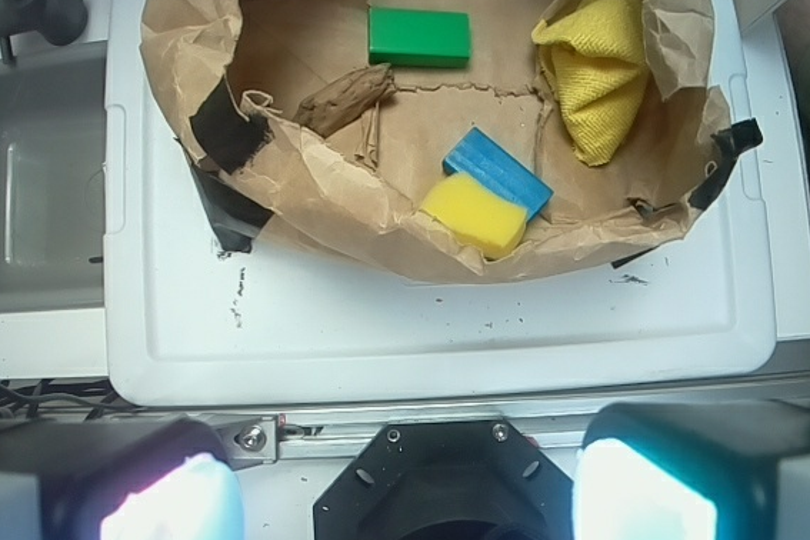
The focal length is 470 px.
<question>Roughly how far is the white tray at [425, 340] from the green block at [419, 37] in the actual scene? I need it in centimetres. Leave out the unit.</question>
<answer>18.1</answer>
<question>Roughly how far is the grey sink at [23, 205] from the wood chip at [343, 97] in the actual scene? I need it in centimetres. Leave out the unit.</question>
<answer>23.0</answer>
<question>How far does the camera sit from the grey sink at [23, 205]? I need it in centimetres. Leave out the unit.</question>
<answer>30.3</answer>
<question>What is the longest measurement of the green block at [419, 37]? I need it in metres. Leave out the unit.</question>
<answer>0.061</answer>
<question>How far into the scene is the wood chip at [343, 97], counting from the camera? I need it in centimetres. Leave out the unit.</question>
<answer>27.4</answer>
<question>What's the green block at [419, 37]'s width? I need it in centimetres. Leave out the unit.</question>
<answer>3.3</answer>
